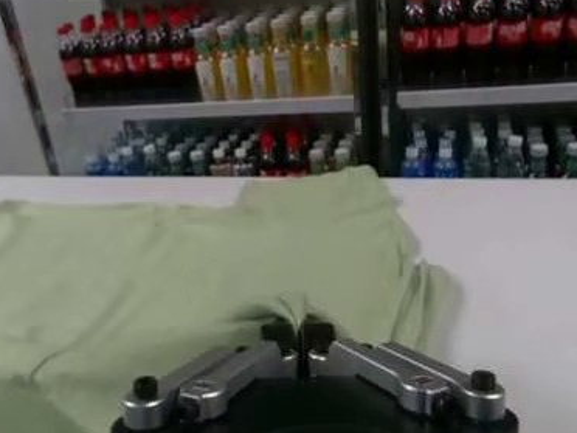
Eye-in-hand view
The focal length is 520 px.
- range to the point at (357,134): 1235 millimetres
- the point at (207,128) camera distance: 1676 millimetres
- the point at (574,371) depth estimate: 324 millimetres
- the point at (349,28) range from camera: 1150 millimetres
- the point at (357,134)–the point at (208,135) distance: 581 millimetres
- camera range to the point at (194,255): 506 millimetres
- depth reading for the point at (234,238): 529 millimetres
